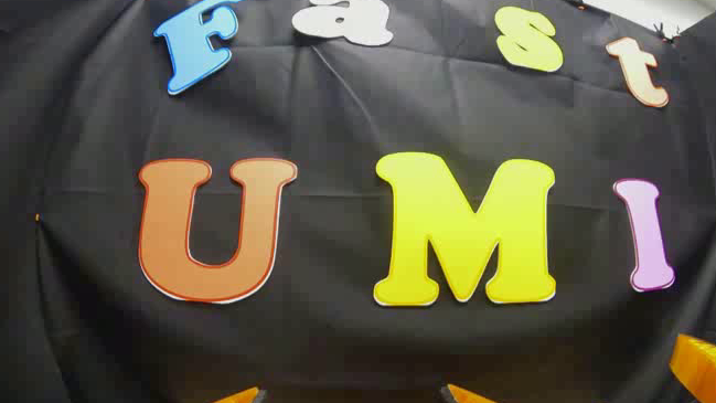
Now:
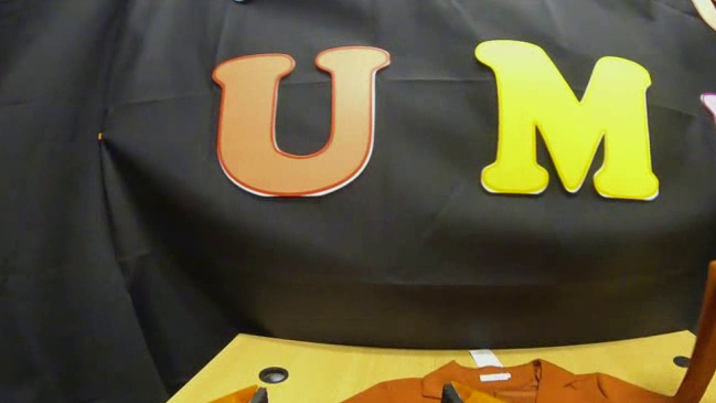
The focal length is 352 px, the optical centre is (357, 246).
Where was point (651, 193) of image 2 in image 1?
[546, 295]
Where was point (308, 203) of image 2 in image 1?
[215, 309]
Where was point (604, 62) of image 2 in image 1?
[506, 166]
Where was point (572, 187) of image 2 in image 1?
[462, 296]
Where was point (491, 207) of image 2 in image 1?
[383, 318]
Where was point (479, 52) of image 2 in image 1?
[379, 167]
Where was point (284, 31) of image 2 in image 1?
[207, 132]
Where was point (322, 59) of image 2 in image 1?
[236, 169]
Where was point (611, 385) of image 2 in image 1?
out of view
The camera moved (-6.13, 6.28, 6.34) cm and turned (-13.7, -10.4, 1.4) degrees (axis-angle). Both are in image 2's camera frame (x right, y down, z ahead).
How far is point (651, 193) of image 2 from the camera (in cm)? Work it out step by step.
Match in image 1: (546, 295)
Lens distortion: too large to triangulate
Estimated depth ≈ 46.7 cm
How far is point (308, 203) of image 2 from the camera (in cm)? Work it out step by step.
Match in image 1: (215, 309)
Lens distortion: too large to triangulate
Estimated depth ≈ 57.7 cm
